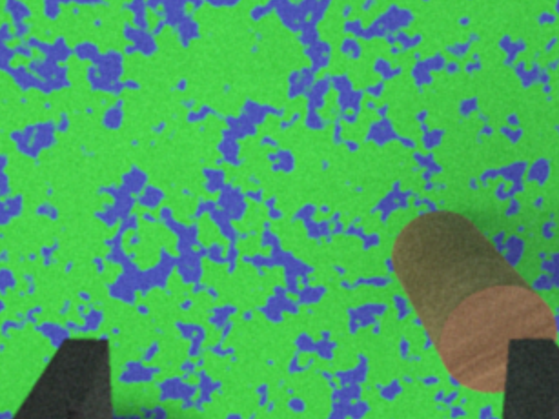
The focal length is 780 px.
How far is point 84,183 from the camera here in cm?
29.5

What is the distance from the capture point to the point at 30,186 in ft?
0.96

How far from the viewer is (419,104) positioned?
295mm

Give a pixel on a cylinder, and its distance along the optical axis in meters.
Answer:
(467,297), 0.242 meters

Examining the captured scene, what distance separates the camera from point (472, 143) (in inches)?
11.85

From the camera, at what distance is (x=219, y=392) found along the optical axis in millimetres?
328

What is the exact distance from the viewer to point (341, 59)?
0.941ft

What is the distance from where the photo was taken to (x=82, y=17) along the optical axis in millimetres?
275

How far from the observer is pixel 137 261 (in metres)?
0.31
